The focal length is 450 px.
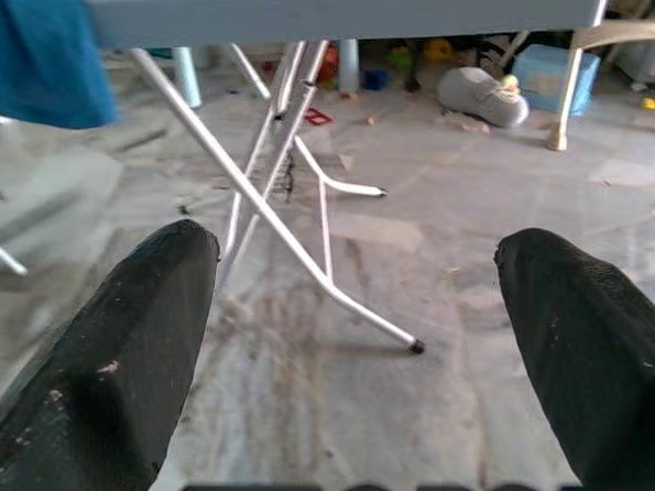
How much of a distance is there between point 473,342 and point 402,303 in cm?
18.5

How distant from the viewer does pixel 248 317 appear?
1.057 metres

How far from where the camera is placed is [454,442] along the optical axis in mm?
827

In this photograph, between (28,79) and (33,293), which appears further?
(33,293)

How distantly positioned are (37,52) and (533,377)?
436mm

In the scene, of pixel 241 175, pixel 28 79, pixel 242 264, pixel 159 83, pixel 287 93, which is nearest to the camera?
pixel 28 79

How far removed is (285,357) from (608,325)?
946 mm

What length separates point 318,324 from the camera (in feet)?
3.381

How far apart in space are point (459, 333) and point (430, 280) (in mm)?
166

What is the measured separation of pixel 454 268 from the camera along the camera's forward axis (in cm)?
114.5

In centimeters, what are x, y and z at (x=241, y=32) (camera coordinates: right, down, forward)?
(-7.5, -18.6, 39.1)

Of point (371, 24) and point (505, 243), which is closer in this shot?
point (505, 243)

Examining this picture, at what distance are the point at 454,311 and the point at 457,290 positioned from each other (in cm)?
6.7

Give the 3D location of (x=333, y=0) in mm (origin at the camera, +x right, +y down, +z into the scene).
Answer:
(5, -208, 377)

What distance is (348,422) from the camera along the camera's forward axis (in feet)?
2.835

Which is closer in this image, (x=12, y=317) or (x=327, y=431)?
(x=327, y=431)

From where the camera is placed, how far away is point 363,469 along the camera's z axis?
2.631 feet

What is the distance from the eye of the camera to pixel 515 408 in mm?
868

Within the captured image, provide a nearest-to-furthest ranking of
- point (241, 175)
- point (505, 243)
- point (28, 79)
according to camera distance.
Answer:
point (505, 243) < point (28, 79) < point (241, 175)

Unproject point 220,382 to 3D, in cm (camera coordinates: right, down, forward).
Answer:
(-22.1, 28.5, 93.7)

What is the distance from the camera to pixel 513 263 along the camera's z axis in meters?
0.093

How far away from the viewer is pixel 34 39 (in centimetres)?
36.5

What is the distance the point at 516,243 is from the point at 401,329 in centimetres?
94.2
